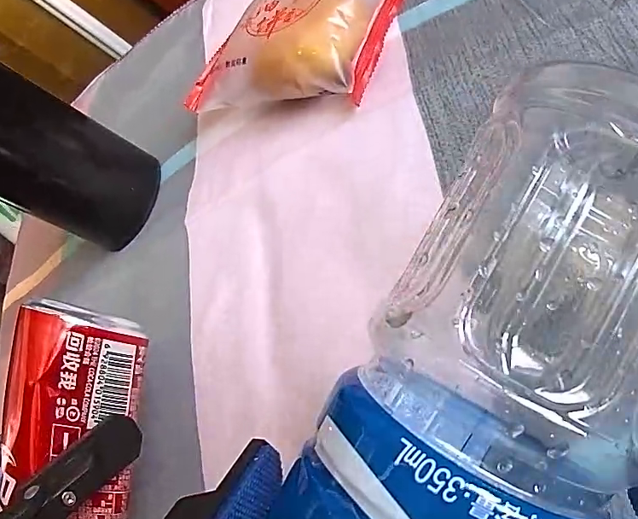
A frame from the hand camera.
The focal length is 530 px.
Depth of the point at (583, 241) from the viewer?
8.0 centimetres
Measure the straight-line distance from the point at (258, 18) to the point at (542, 302).
22.2 centimetres
Find the distance between the point at (258, 18) and the camera.
24.7 centimetres
What's the distance to the point at (327, 190) from the camera position?
22.2 centimetres
